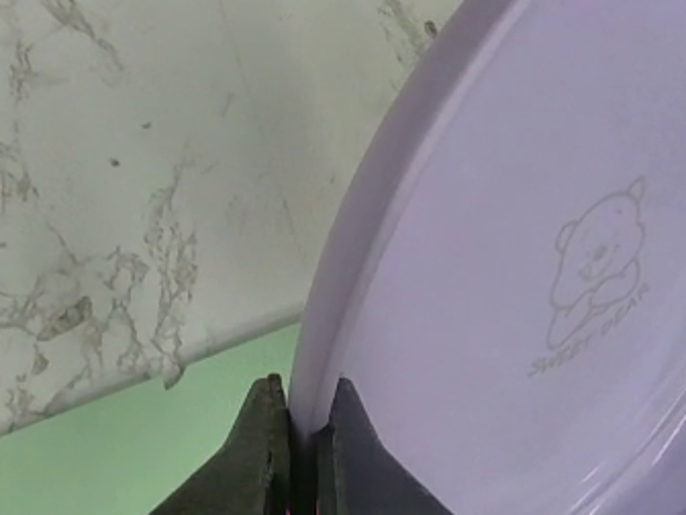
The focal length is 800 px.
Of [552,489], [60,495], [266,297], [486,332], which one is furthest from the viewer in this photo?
[266,297]

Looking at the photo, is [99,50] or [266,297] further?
[266,297]

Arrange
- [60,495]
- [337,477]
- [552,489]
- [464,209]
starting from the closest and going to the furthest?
[337,477]
[464,209]
[552,489]
[60,495]

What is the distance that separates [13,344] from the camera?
0.323m

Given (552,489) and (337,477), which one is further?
(552,489)

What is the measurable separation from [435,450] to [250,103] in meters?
0.242

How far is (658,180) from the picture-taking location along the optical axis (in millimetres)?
189

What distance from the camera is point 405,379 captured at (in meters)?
0.159

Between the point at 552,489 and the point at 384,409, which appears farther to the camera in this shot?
the point at 552,489

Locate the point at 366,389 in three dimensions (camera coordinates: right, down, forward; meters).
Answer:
(0.004, 0.025, 0.151)

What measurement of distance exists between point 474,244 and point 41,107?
0.244m

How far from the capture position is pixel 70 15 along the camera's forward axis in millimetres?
346

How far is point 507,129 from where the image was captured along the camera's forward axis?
0.480 feet

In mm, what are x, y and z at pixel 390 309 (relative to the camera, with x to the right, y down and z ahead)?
(9, 10, 146)

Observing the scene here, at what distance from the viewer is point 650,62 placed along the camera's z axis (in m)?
0.164

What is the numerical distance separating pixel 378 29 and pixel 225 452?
0.345 m

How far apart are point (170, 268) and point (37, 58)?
0.105 metres

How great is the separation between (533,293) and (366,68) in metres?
0.256

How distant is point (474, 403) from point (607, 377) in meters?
0.054

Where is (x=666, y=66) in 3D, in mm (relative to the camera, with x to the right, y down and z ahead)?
(66, -39, 168)

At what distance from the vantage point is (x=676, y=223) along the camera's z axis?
203 mm

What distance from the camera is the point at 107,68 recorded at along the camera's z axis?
35.1 centimetres

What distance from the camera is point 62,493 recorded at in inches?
12.72
